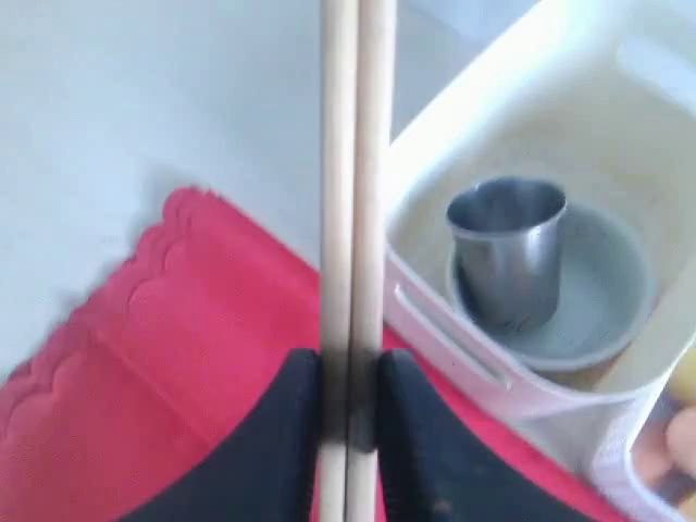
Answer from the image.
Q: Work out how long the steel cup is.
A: It's 105 mm long.
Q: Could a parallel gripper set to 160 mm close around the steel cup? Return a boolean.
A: true
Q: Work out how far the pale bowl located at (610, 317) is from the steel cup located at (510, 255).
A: roughly 95 mm
